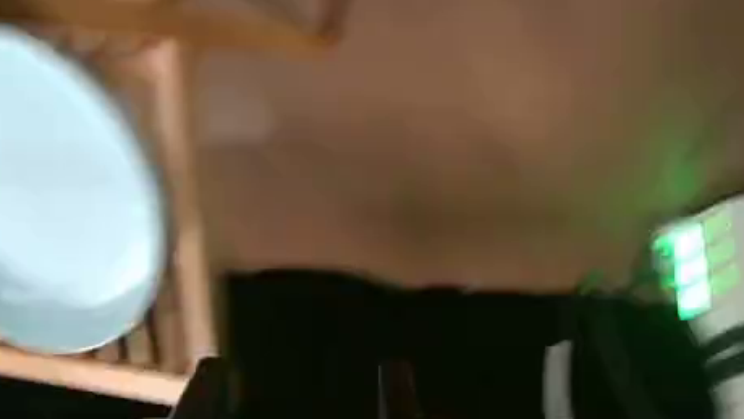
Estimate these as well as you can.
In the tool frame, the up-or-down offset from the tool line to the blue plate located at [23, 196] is 0.014 metres up.
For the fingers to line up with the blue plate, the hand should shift 0.174 metres left.
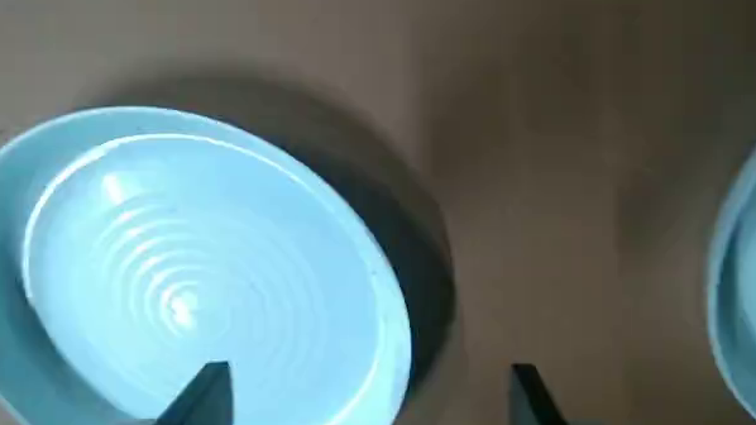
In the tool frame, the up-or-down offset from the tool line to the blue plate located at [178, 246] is 0.030 metres up.
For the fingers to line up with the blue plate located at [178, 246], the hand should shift 0.082 metres left.
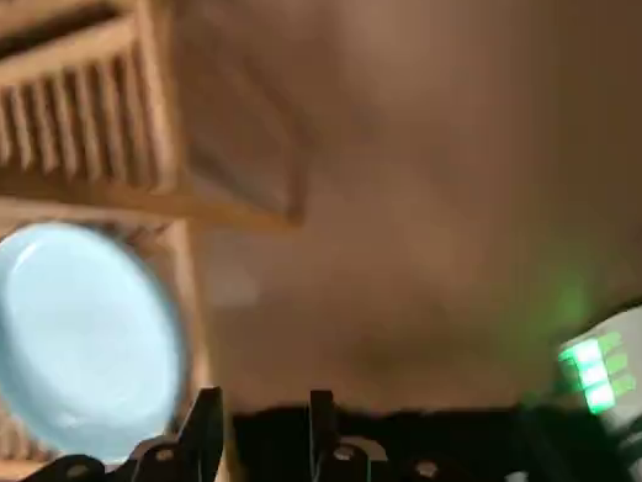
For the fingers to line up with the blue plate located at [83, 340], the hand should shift 0.158 metres left.
